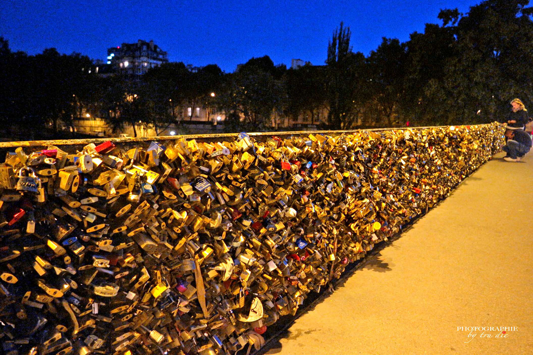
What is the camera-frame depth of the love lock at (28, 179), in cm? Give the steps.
Edges: (28, 166), (28, 191)
Real size parallel to the image plane ≈ 9.5 cm
Apparent size = 191 − 166 = 25 px
Focal length ≈ 370 px
Depth = focal length × real size / apparent size = 370 × 9.5 / 25 = 140.6 cm
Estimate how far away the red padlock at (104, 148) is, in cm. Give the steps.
Edges: (96, 152), (113, 143)
Real size parallel to the image plane ≈ 8.8 cm
Apparent size = √((113 − 96)² + (152 − 143)²) = 19 px
Depth = focal length × real size / apparent size = 370 × 8.8 / 19 = 171.4 cm
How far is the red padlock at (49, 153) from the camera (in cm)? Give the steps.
Edges: (40, 153), (57, 153)
Real size parallel to the image plane ≈ 6.8 cm
Apparent size = 57 − 40 = 17 px
Depth = focal length × real size / apparent size = 370 × 6.8 / 17 = 148.0 cm
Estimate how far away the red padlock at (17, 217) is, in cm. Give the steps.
Edges: (8, 225), (23, 210)
Real size parallel to the image plane ≈ 8.2 cm
Apparent size = √((23 − 8)² + (225 − 210)²) = 21 px
Depth = focal length × real size / apparent size = 370 × 8.2 / 21 = 144.5 cm
